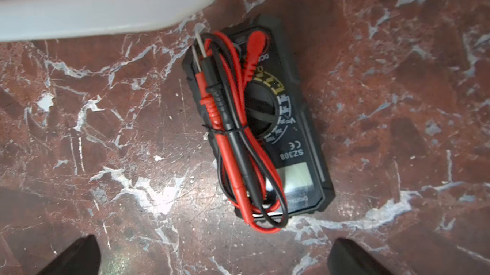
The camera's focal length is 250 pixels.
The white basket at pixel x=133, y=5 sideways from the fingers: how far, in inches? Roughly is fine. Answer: left: 1
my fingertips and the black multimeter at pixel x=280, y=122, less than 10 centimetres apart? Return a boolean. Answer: true
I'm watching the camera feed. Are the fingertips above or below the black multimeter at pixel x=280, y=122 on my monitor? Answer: below
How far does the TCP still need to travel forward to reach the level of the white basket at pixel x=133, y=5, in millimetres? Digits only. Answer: 17
